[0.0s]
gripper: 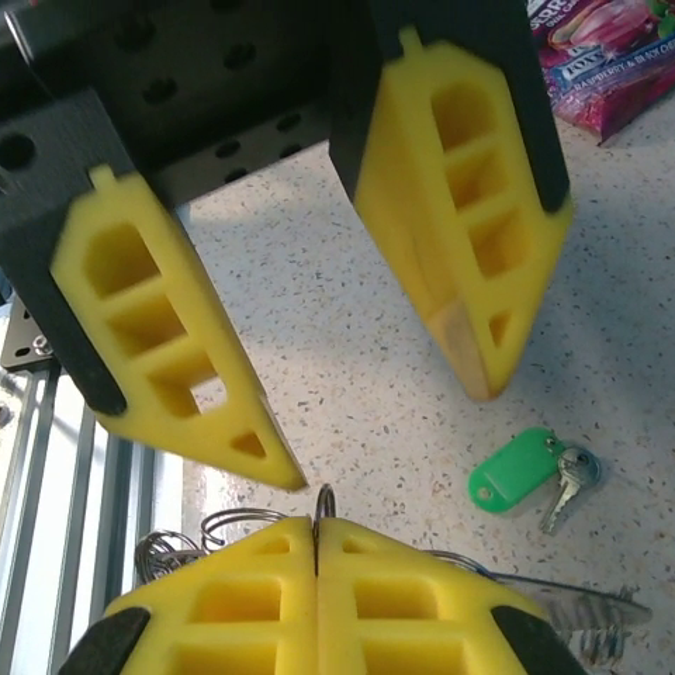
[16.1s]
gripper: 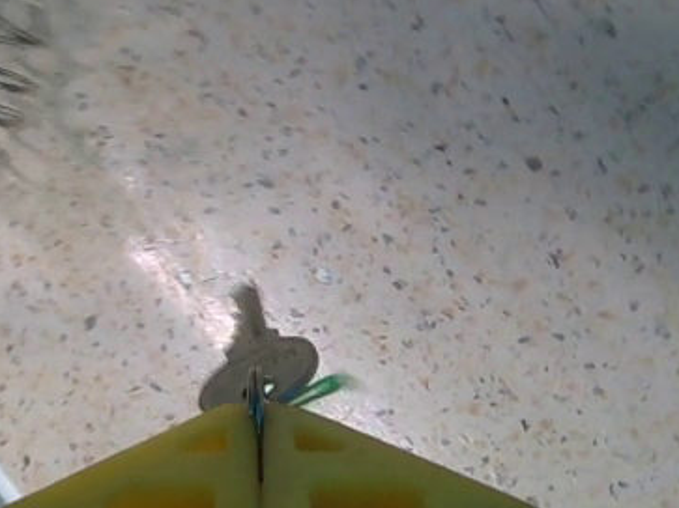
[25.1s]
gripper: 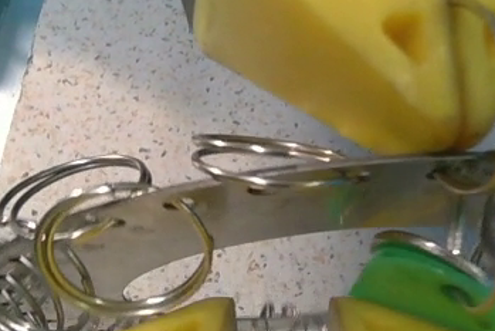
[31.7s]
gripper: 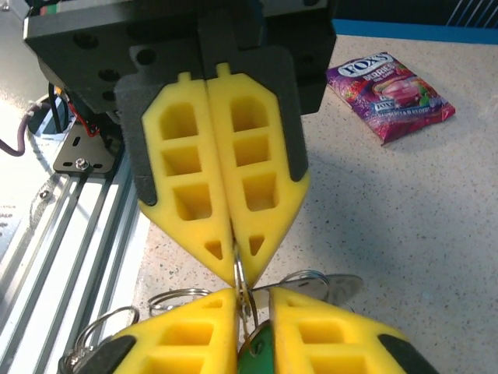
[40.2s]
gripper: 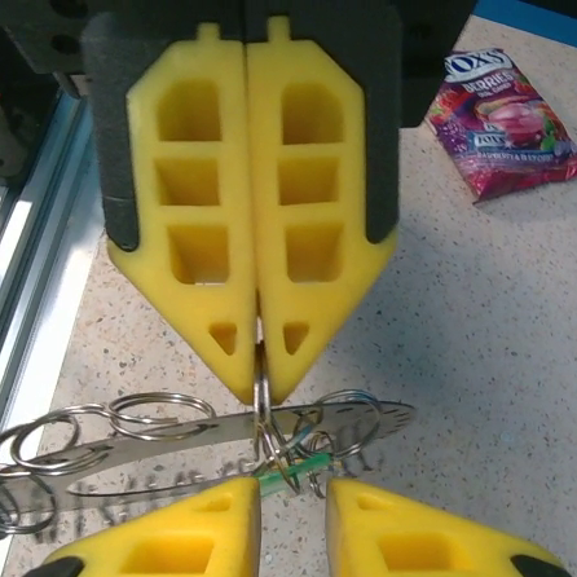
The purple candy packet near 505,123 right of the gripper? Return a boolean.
true
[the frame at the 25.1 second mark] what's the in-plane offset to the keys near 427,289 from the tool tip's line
right by 22 mm, up by 11 mm
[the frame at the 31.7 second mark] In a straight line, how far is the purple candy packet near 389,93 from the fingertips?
405 mm
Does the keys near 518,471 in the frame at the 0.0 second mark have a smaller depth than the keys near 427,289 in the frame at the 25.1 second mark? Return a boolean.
false
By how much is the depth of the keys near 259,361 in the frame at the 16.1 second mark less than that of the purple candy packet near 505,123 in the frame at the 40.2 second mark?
214 mm
